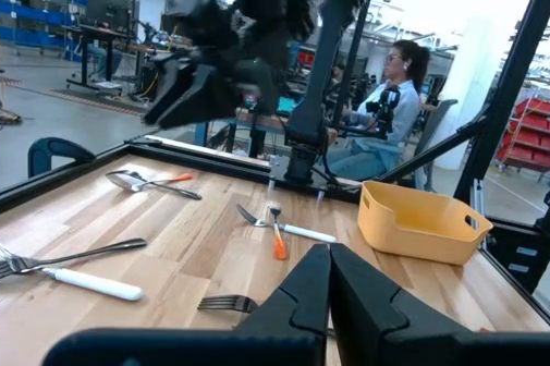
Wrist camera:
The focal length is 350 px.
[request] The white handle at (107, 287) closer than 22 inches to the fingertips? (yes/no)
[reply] Yes.
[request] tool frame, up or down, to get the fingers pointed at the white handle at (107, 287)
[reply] Down.
